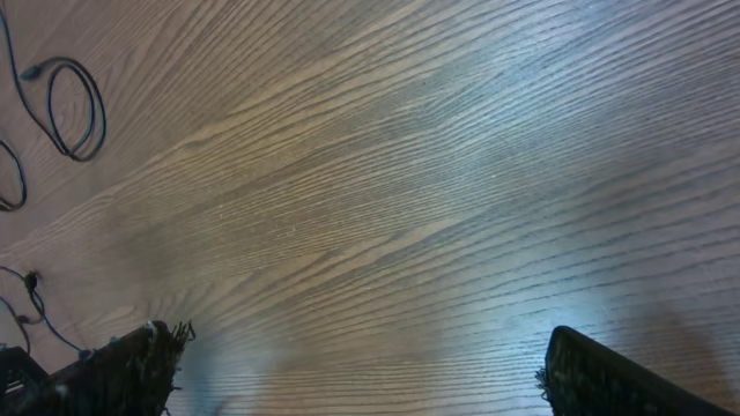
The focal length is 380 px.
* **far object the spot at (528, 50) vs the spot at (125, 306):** The spot at (125, 306).
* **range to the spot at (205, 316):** 47 centimeters.
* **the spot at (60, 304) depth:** 64 centimeters.
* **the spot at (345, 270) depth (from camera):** 36 centimeters.
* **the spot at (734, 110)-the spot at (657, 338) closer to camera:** The spot at (734, 110).
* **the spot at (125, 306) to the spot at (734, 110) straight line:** 69 centimeters.
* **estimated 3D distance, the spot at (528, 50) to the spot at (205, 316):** 45 centimeters.
